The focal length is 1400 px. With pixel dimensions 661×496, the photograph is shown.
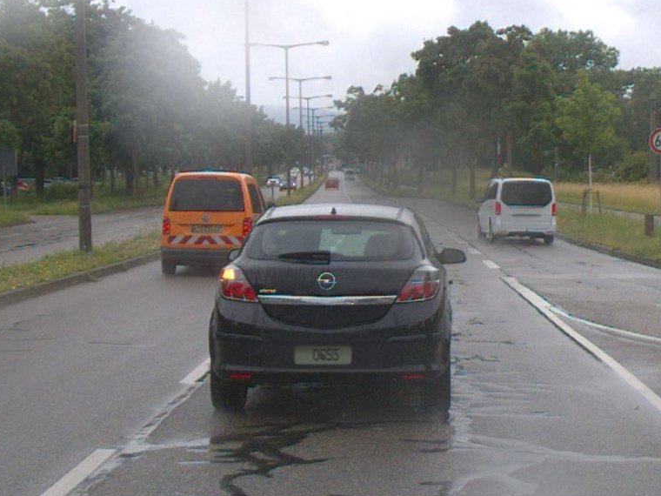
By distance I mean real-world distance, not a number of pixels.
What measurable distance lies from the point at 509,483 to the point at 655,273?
21179mm

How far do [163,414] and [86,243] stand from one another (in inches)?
729

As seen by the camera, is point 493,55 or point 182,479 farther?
point 493,55

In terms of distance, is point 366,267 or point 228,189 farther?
point 228,189

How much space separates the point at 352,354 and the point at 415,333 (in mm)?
429

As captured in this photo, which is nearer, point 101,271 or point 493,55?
point 101,271

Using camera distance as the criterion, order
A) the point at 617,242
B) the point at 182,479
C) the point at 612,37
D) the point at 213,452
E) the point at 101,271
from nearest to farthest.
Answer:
1. the point at 182,479
2. the point at 213,452
3. the point at 101,271
4. the point at 612,37
5. the point at 617,242

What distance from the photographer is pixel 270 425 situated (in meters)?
9.03

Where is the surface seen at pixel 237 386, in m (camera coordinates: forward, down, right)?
(8.94, 0.83, -0.58)

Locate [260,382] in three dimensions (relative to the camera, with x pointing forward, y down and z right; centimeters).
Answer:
(888, 80, -43)

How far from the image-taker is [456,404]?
8.91m

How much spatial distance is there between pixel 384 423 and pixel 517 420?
37.5 inches

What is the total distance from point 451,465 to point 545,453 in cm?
70

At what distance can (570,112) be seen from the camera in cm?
5044

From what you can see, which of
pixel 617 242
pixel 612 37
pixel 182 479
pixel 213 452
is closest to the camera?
pixel 182 479

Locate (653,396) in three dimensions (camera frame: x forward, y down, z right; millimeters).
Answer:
(10540, 1077, 2453)

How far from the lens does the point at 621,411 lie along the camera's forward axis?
9.74 m

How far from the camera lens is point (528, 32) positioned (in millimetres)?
72088

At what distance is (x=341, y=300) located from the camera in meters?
8.88

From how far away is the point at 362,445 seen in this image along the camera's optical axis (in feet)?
28.5

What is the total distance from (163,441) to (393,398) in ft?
4.73

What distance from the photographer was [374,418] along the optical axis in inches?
359

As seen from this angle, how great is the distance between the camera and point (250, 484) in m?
7.52
